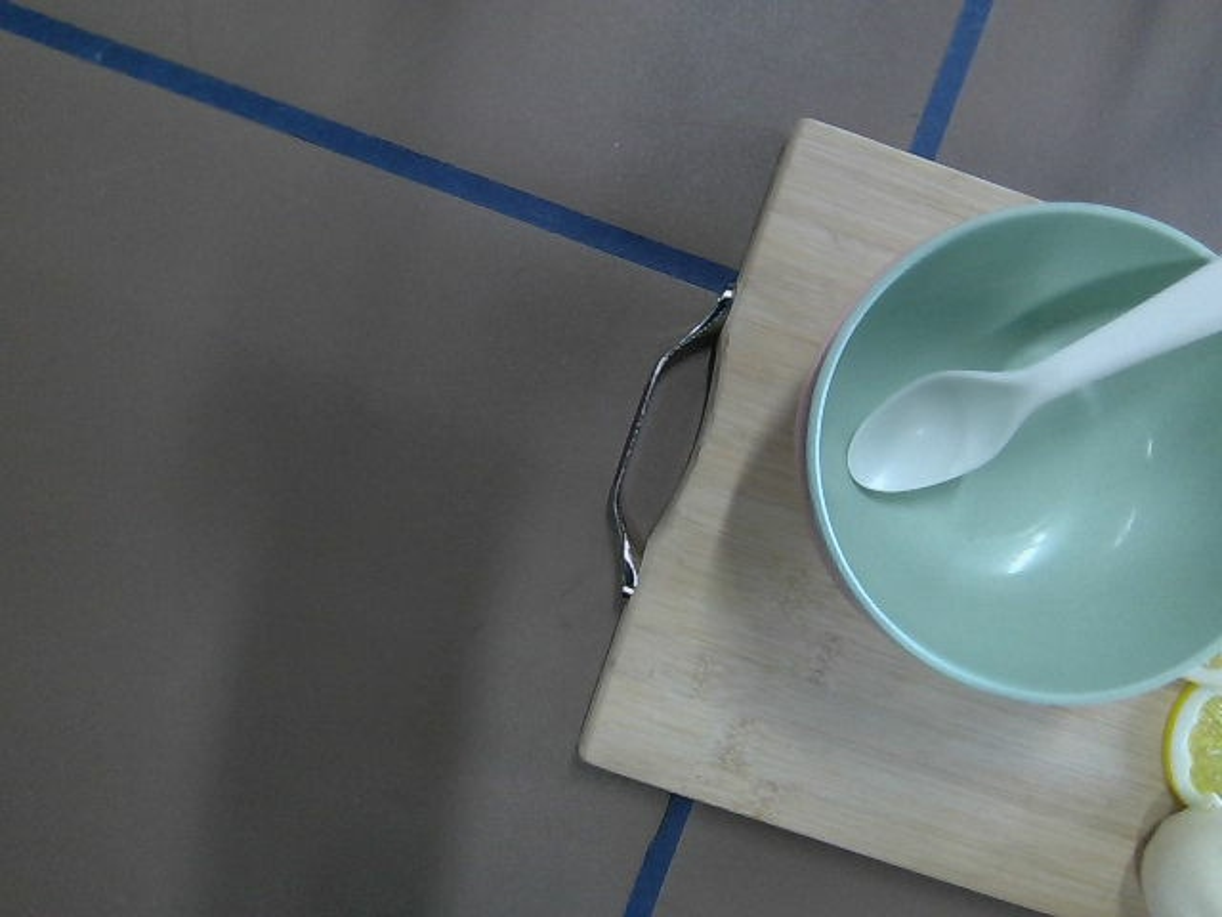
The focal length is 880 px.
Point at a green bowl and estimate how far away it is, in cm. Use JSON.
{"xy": [1051, 577], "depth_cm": 28.1}
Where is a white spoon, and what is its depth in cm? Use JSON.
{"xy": [948, 421], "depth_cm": 27.4}
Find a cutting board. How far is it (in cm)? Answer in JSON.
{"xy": [753, 696], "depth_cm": 31.3}
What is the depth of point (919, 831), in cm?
31.8
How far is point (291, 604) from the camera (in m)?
0.317
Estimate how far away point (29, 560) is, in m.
0.314
